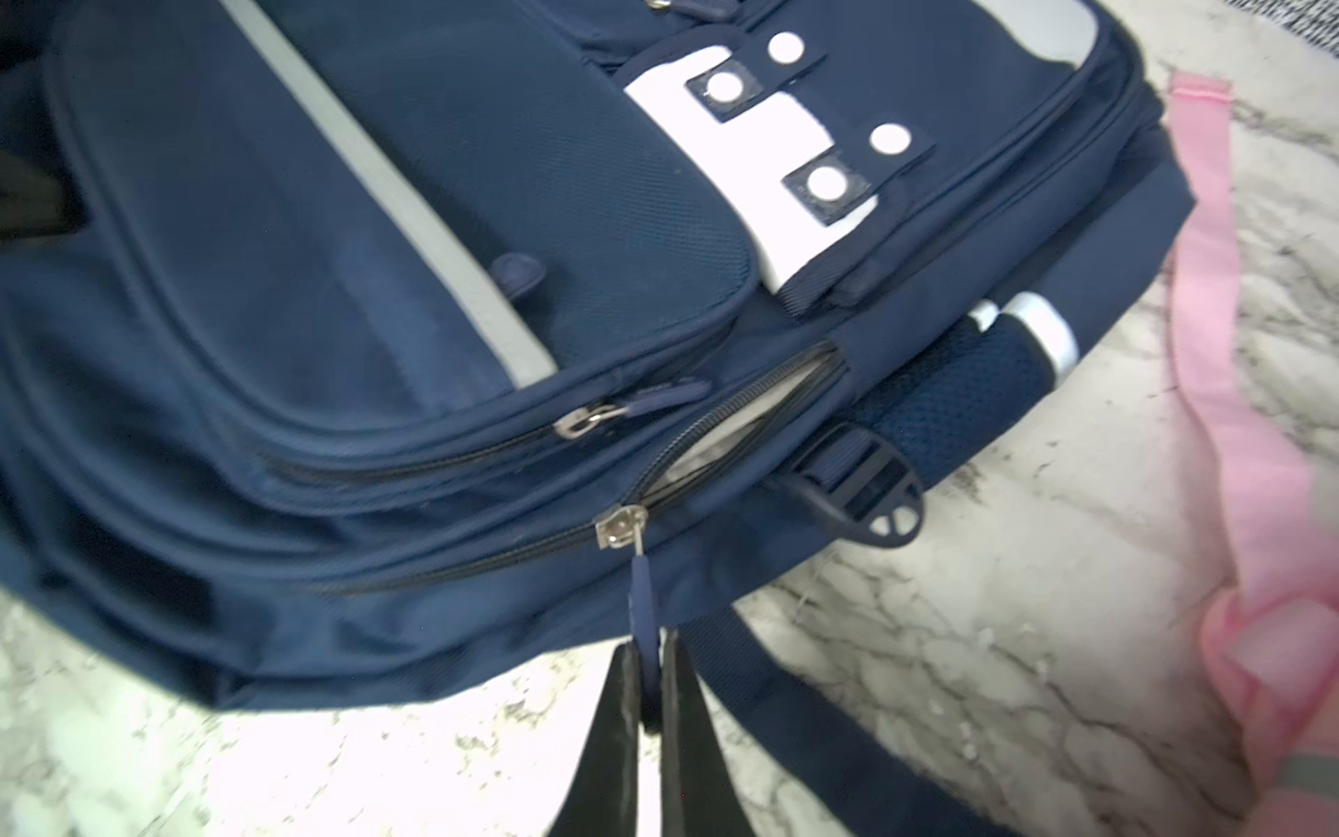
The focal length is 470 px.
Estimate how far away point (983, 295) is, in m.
0.170
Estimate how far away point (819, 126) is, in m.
0.169
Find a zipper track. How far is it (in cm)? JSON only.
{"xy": [560, 542], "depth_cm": 12.3}
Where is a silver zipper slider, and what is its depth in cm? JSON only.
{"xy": [621, 527], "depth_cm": 11.5}
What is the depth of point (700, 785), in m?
0.062
